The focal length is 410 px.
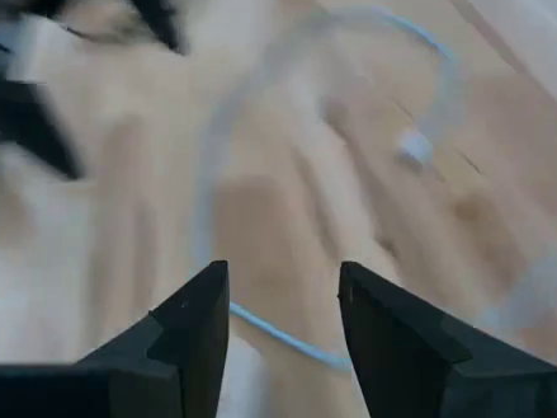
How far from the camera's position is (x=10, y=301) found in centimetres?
26.9

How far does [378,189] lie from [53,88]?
1.106 ft

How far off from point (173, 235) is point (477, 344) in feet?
0.768

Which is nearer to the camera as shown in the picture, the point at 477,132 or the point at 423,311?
the point at 423,311

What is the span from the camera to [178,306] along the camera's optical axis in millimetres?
74

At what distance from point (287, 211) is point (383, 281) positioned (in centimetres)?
17.9

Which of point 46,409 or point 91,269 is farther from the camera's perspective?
point 91,269

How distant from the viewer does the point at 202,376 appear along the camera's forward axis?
0.069 meters

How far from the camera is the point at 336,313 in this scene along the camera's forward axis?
8.99 inches

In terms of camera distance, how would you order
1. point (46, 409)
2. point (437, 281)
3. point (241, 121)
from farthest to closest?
point (241, 121), point (437, 281), point (46, 409)

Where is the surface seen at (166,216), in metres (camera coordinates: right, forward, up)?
(-0.079, 0.285, -0.005)

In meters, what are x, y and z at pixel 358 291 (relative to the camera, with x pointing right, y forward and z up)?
(0.017, 0.091, -0.018)

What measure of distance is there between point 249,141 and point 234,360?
15.9 cm

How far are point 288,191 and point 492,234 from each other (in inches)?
4.83

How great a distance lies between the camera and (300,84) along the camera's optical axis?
33.3 cm

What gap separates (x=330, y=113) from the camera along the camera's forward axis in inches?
12.18

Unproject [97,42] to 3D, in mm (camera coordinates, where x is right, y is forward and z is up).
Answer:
(-196, 428, 180)

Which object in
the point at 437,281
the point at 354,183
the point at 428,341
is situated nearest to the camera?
the point at 428,341

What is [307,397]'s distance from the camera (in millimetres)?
209

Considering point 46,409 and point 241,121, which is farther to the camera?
point 241,121

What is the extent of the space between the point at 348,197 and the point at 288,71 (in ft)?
0.450

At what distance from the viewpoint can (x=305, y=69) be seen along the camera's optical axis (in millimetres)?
343

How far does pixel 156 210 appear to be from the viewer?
29.0cm
